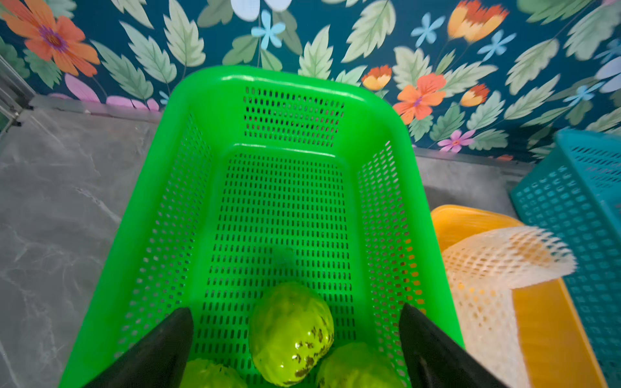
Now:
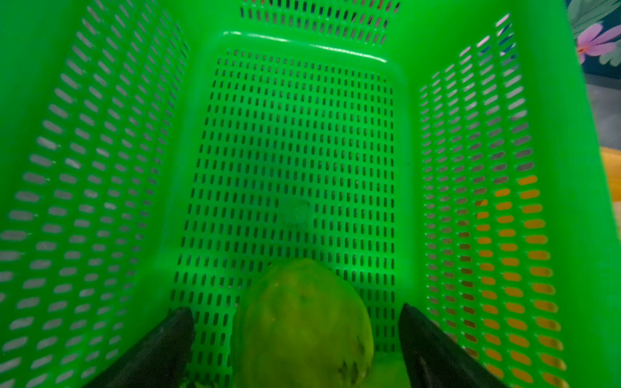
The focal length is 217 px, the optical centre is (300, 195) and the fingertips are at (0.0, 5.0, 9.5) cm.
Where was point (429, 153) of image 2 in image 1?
[365, 212]
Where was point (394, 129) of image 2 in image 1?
[344, 197]
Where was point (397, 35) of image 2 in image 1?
[339, 143]
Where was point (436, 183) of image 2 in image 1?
[370, 230]
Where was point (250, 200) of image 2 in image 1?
[253, 250]
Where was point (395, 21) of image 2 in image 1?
[337, 136]
